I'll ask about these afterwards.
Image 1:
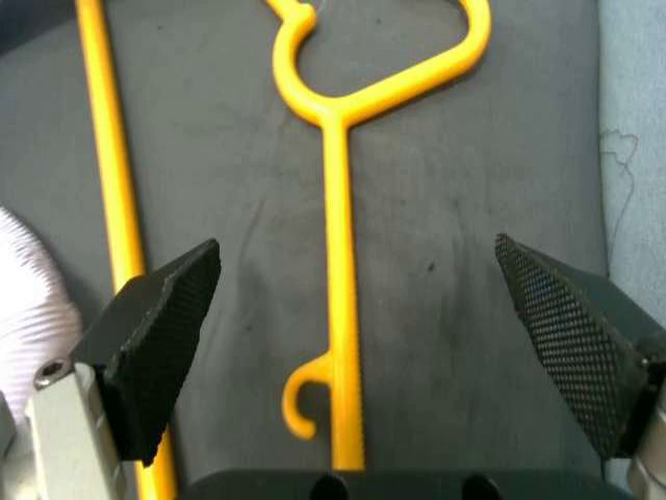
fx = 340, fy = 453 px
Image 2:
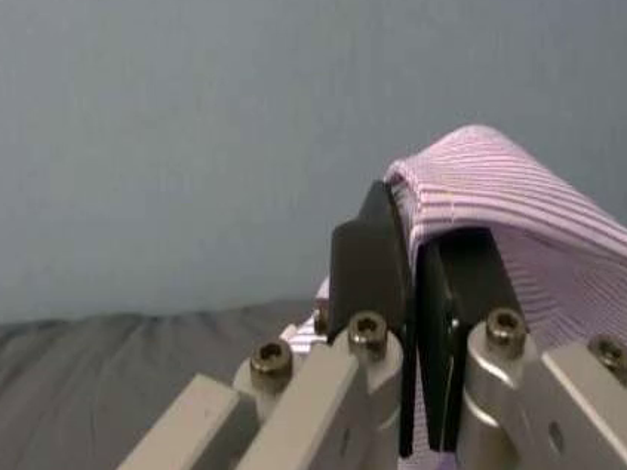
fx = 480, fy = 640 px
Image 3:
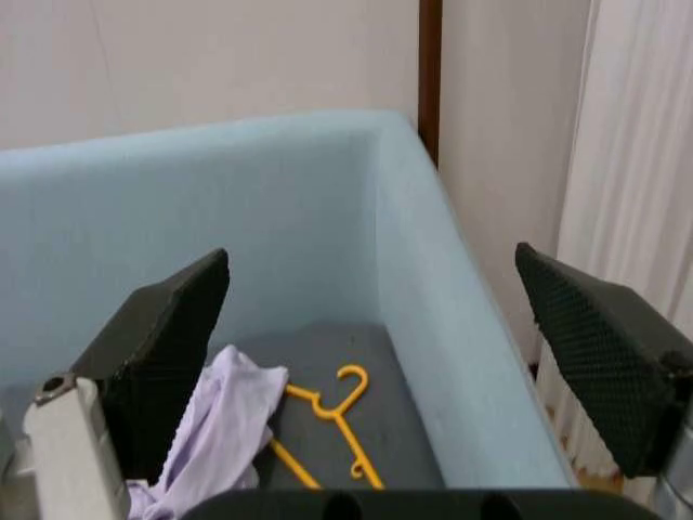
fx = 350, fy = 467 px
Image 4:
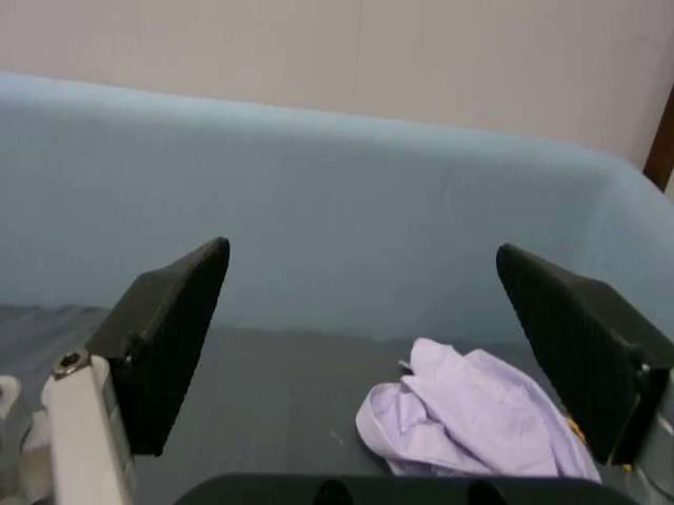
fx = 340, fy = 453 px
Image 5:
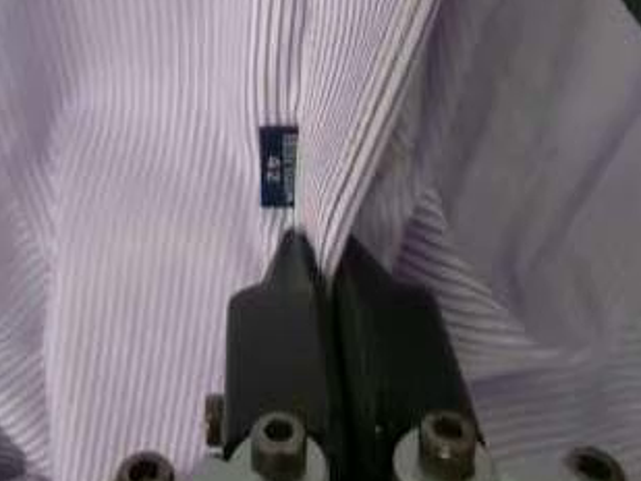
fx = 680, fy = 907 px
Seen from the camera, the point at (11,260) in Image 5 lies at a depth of 164 mm.
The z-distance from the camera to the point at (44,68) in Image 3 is 677 mm.
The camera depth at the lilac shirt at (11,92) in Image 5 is 159 mm.
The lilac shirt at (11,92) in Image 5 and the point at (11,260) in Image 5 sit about 31 mm from each other.
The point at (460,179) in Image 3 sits 943 mm from the camera.
